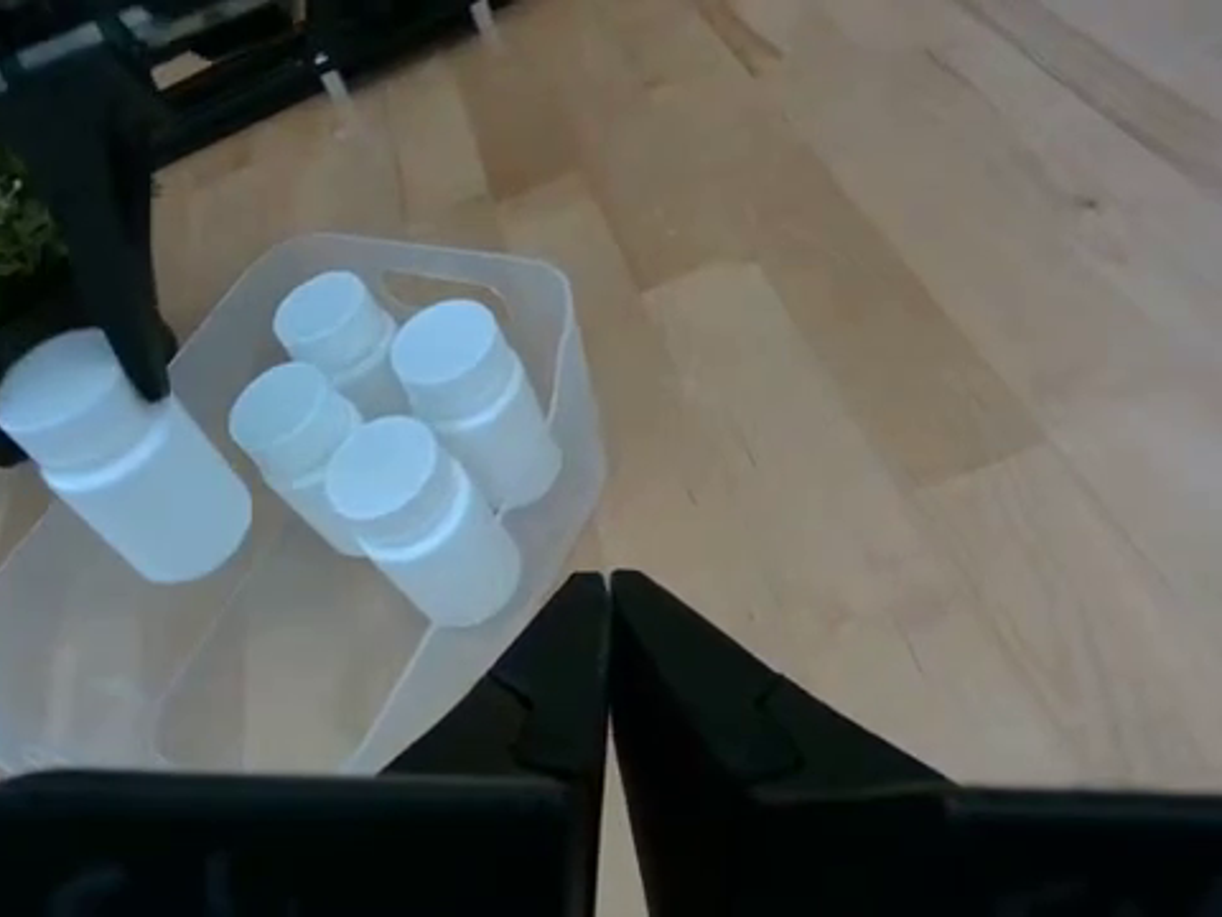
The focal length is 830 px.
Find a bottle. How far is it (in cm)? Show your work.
Position in the image: (131, 462)
Endpoints: (25, 357), (227, 558)
Span in the image = √((227 − 25)² + (558 − 357)²) = 285 px
Physical span ≈ 7.5 cm
Depth = focal length × physical span ÷ span in the image = 830 × 7.5 ÷ 285 = 21.8 cm
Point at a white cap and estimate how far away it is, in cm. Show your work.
Position in the image: (75, 416)
Endpoints: (19, 445), (121, 368)
Span in the image = √((121 − 19)² + (445 − 368)²) = 128 px
Physical span ≈ 3.1 cm
Depth = focal length × physical span ÷ span in the image = 830 × 3.1 ÷ 128 = 20.1 cm
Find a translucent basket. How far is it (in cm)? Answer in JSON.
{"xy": [273, 666], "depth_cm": 30.0}
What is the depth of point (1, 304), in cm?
34.2
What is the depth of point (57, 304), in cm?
35.5
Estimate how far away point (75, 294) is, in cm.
35.8
